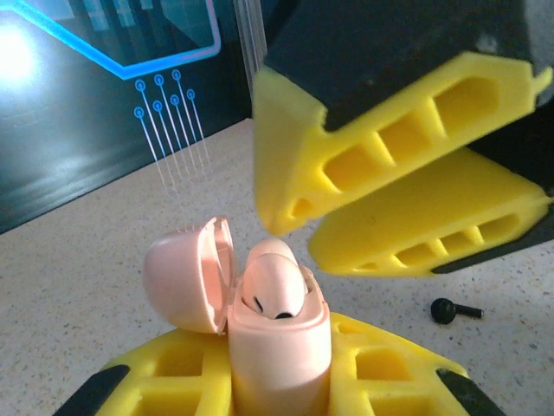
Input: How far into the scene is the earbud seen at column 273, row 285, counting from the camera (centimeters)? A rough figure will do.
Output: Roughly 6 centimeters from the viewpoint.
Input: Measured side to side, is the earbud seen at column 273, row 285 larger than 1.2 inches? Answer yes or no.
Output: No
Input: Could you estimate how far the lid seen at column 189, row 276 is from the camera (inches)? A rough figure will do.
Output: The depth is 2 inches.
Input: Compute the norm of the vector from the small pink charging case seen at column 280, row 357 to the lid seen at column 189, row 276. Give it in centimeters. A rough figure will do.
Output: Straight line: 2 centimeters.
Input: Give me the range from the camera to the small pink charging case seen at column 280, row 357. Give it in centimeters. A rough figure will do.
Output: Estimated at 6 centimeters.
